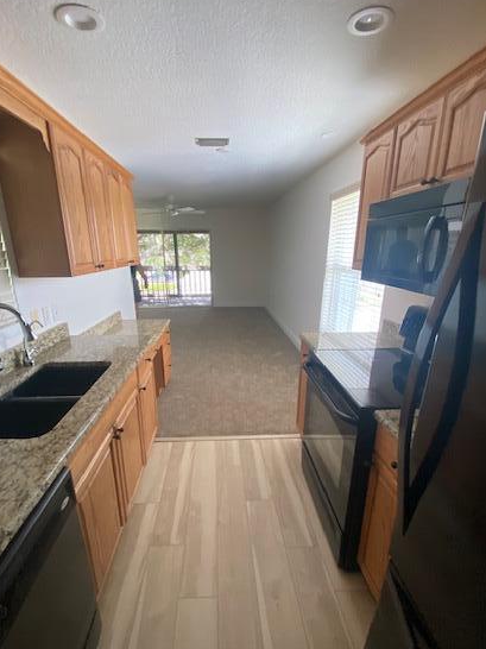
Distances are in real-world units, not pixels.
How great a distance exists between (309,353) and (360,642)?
1.39m

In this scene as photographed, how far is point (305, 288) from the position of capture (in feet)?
15.0

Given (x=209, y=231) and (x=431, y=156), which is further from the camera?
(x=209, y=231)

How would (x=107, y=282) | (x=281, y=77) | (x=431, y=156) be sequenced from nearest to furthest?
(x=431, y=156)
(x=281, y=77)
(x=107, y=282)

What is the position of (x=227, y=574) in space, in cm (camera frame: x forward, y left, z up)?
(144, 8, -128)

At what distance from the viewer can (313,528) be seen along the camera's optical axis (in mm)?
1714

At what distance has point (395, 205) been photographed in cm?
146

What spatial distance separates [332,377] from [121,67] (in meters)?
1.85

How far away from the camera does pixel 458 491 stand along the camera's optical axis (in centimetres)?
58

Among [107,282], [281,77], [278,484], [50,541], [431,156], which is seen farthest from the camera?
[107,282]

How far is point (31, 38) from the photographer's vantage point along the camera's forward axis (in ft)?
4.17

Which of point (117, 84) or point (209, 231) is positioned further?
point (209, 231)

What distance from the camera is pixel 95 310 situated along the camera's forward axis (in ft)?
9.48

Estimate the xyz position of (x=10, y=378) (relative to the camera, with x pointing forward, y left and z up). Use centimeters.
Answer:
(154, 126, -30)

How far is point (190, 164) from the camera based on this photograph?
3.51m

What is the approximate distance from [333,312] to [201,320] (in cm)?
366

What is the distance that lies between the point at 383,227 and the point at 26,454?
1.79 meters

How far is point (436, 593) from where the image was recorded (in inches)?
24.0

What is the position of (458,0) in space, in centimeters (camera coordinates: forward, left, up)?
(121, -77, 115)

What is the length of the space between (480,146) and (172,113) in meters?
2.04

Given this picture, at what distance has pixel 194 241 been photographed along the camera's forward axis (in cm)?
796

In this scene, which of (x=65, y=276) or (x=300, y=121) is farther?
(x=300, y=121)

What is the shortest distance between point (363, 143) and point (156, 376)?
260 centimetres
